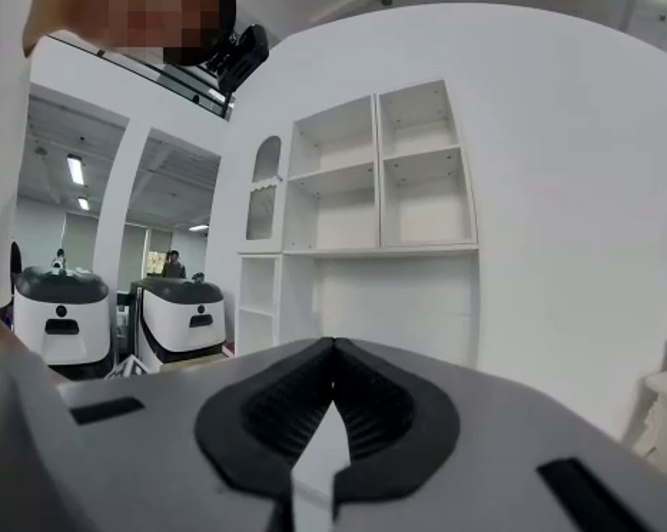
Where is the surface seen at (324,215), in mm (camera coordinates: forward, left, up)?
(1062, 48, 255)

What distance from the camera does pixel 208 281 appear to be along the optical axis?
1.812 meters

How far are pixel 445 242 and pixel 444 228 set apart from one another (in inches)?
9.97

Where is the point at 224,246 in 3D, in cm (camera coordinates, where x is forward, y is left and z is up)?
(168.5, 91.3, 14.5)

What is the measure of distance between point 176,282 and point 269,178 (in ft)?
3.030

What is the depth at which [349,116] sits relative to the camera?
0.827 meters

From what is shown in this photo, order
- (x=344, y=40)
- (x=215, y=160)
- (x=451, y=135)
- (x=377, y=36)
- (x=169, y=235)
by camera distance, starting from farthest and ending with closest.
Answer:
(x=169, y=235) > (x=215, y=160) > (x=344, y=40) > (x=377, y=36) > (x=451, y=135)

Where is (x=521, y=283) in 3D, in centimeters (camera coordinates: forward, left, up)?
(61.4, -65.2, -8.2)

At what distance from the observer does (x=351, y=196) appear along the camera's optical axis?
985mm

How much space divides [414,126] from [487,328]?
2.888 feet

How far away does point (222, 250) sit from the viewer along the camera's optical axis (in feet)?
5.530

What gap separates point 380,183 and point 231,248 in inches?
53.22

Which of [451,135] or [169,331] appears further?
[169,331]

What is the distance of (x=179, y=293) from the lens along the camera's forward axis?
1.150 metres

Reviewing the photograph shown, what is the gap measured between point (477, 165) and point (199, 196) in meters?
4.413

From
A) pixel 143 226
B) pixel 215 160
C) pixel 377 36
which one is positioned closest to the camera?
pixel 377 36

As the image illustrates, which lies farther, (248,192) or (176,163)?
(176,163)

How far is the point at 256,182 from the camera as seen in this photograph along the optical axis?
955mm

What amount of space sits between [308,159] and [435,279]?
31.99 inches

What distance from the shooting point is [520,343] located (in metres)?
0.605

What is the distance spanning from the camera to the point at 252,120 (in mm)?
1650

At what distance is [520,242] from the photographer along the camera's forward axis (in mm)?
618

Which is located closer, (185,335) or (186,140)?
(185,335)
